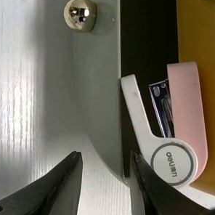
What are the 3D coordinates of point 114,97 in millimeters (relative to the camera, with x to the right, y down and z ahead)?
(4, -5, 160)

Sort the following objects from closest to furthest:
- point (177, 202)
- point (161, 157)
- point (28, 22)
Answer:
point (177, 202), point (161, 157), point (28, 22)

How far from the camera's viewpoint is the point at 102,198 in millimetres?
247

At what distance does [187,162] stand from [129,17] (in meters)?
0.09

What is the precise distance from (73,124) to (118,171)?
0.10m

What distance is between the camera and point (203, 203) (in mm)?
300

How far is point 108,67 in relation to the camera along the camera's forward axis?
0.553 feet

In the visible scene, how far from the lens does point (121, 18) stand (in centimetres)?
16.4

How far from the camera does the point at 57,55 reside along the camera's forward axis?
245 mm

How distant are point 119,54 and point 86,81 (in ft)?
0.13

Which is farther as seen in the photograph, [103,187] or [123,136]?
[103,187]

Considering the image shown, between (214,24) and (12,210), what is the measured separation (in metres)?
0.13

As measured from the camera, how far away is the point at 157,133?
14.4 centimetres

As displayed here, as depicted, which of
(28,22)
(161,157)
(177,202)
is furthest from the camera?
(28,22)

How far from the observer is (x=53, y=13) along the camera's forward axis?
0.25 m

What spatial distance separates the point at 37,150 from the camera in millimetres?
227

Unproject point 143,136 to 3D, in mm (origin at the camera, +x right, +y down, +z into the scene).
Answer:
(18, 15, 142)

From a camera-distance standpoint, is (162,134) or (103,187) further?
(103,187)

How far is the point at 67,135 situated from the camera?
9.44 inches

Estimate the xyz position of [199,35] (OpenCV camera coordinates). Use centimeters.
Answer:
(5.1, -3.9, 15.7)

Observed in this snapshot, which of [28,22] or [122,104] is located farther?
[28,22]

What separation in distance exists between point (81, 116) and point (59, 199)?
0.16 m

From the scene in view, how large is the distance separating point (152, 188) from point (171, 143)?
0.159 ft
